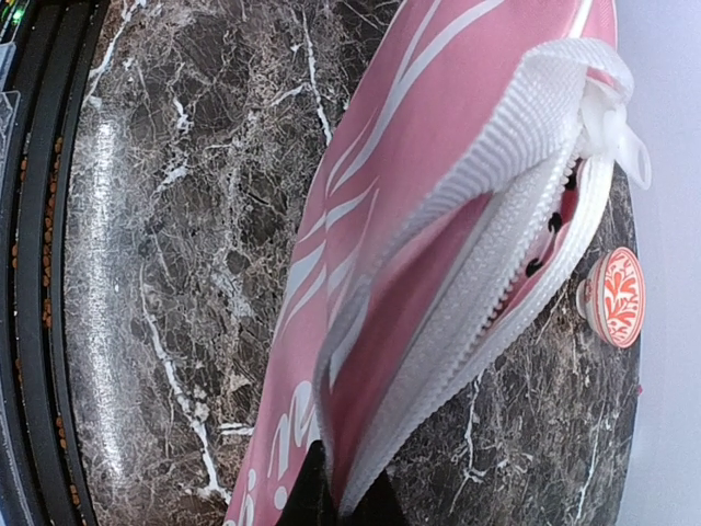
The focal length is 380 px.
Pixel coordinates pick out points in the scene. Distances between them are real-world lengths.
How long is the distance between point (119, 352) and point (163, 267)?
6.7 centimetres

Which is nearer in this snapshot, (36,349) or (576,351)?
(36,349)

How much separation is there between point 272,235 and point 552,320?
312 millimetres

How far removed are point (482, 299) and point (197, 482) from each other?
0.863 feet

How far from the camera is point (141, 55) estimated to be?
242 mm

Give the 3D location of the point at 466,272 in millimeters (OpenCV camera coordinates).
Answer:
(22, 2, 64)

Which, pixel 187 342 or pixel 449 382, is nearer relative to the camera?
pixel 449 382

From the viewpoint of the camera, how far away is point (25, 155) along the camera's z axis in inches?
8.07

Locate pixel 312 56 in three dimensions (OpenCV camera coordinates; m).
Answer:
(-0.024, -0.181, 0.294)

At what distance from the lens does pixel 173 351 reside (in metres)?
0.24

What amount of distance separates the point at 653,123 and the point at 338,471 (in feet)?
2.24

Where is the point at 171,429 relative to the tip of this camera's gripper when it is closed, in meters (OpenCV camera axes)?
(-0.120, 0.065, 0.136)

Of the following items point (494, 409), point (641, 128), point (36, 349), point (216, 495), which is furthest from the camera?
point (641, 128)

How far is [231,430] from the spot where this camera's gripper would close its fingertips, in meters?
0.18

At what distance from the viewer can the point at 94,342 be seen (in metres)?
0.22

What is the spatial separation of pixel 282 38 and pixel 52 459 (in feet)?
1.27

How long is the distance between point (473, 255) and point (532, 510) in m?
0.46

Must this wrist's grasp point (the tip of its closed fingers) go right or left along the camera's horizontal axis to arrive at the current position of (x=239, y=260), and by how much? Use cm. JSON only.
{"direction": "left", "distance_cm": 7.2}

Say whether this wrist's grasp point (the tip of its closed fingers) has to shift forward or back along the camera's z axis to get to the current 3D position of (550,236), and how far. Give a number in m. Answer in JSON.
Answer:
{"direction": "back", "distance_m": 0.032}

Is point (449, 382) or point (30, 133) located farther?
point (30, 133)

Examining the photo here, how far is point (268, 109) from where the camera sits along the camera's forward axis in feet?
0.91

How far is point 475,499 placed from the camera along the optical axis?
314 millimetres

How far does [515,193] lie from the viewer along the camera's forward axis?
0.06 meters

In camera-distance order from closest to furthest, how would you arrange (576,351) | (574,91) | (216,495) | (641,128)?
(574,91) < (216,495) < (576,351) < (641,128)

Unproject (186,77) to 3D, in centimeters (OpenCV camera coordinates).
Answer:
(-12.1, -14.7, 25.5)

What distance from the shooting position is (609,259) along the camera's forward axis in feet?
1.09

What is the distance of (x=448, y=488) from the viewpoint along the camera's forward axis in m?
0.30
